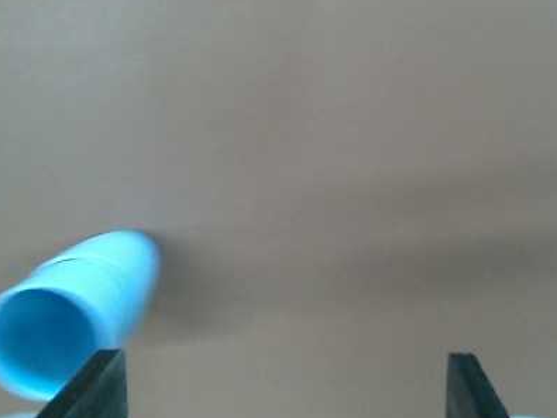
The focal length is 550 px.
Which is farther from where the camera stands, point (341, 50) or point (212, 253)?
point (212, 253)

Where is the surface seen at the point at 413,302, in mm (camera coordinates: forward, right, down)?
(504, 126, 87)

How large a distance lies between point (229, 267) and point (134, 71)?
0.619ft

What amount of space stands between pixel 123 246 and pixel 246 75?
0.566 ft

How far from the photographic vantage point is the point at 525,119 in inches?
18.09

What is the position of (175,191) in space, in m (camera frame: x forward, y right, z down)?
(0.487, -0.089, -0.016)

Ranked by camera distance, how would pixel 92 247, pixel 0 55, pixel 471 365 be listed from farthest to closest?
pixel 0 55 > pixel 92 247 > pixel 471 365

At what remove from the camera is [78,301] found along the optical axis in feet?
1.155

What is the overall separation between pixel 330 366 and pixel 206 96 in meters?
0.273

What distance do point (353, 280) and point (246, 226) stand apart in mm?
109

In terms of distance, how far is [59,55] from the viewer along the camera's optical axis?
0.463 metres

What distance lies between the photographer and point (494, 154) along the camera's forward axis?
1.536 ft

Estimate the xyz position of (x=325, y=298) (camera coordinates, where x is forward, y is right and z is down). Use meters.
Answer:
(0.506, 0.043, 0.081)

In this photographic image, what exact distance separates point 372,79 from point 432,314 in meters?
0.223

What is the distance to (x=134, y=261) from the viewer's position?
44.6 cm

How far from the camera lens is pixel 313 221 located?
1.604 ft

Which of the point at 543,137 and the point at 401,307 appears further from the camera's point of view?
the point at 401,307

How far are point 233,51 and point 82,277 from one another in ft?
0.702

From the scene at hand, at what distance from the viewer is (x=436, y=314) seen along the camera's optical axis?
50.6 centimetres

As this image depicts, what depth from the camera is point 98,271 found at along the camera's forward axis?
1.298 feet

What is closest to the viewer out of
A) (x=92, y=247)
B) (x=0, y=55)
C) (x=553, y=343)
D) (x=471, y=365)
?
(x=471, y=365)

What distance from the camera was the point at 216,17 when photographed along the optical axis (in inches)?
17.72

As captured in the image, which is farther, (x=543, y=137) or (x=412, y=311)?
(x=412, y=311)
